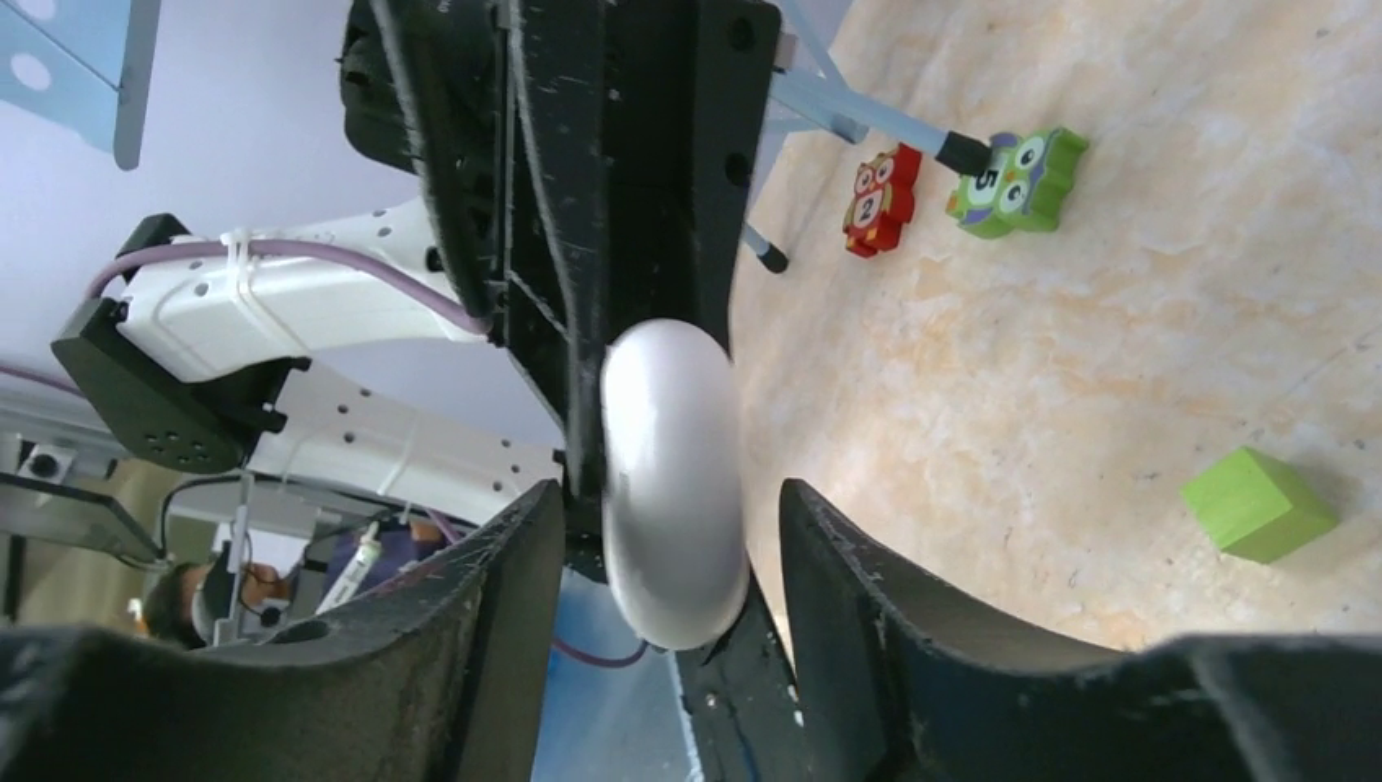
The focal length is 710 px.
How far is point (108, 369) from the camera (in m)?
0.343
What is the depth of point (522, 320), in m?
0.203
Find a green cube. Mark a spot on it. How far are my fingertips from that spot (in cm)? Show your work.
Where the fingertips would meet: pixel (672, 493), depth ≈ 14.9 cm
Green cube: pixel (1258, 512), depth ≈ 21.4 cm
Ahead = object depth - fingertip depth = 21.4 - 14.9 = 6.5 cm
Right of the fingertips ≈ 17.9 cm
Down from the fingertips ≈ 1.5 cm
Straight-line distance = √(ahead² + right² + down²) = √(6.5² + 17.9² + 1.5²) = 19.1 cm
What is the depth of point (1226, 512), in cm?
22.3
